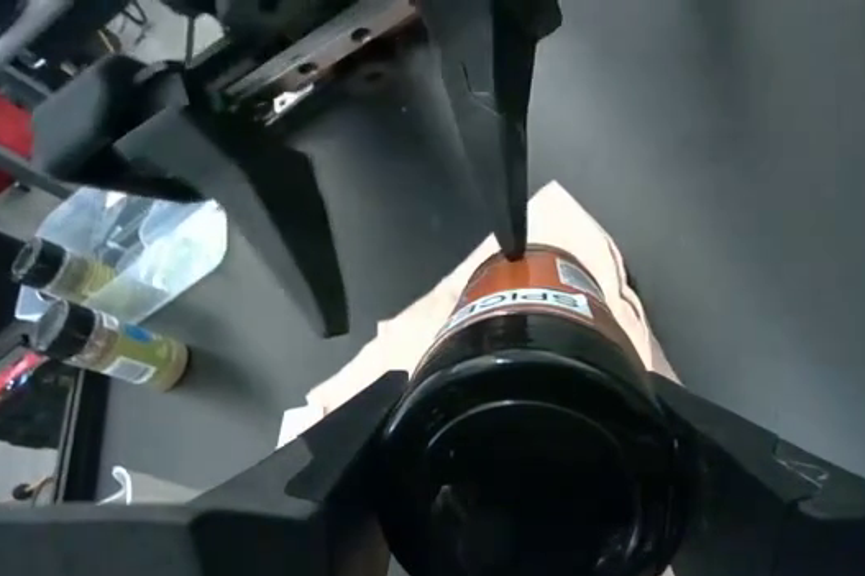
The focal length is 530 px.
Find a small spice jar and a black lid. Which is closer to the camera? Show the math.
Small spice jar: at (82, 337), depth ≈ 40.2 cm
Black lid: at (38, 260), depth ≈ 46.0 cm
Compare the depths: 40.2 < 46.0
Answer: small spice jar
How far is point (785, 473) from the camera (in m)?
0.064
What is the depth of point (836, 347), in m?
0.241
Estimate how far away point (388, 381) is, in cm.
10.0
